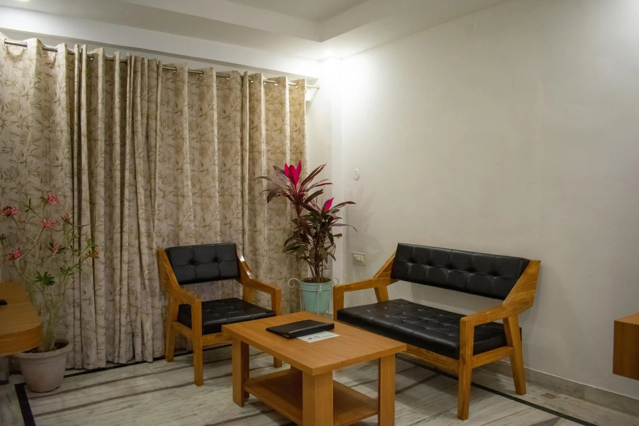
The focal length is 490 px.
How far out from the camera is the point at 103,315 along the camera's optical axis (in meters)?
3.65

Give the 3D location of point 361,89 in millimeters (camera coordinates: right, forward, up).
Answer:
(395, 4548, 1158)

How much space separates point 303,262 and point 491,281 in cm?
200

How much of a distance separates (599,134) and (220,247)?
2.91 meters

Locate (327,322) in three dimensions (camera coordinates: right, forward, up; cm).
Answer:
(5, 302, -68)

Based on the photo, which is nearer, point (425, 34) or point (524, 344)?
point (524, 344)

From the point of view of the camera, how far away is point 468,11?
3.55 m

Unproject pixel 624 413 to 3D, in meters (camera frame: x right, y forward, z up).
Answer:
(1.76, 2.81, -1.16)

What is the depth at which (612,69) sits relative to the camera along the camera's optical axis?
286cm

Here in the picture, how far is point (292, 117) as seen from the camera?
4773 millimetres

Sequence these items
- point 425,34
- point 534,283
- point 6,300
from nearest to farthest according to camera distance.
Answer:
point 6,300, point 534,283, point 425,34

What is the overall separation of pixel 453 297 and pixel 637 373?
1871 mm

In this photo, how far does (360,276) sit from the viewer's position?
4653mm

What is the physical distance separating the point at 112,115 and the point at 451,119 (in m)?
2.61

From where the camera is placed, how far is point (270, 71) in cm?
464

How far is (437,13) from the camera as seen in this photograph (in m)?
3.58

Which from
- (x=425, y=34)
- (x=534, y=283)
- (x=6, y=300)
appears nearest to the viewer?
(x=6, y=300)

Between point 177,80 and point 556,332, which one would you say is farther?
point 177,80

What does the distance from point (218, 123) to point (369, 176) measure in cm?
144

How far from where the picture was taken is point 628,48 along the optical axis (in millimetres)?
2798

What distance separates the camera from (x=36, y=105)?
11.4 feet

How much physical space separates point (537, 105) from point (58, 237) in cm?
348

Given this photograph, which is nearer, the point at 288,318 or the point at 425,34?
the point at 288,318
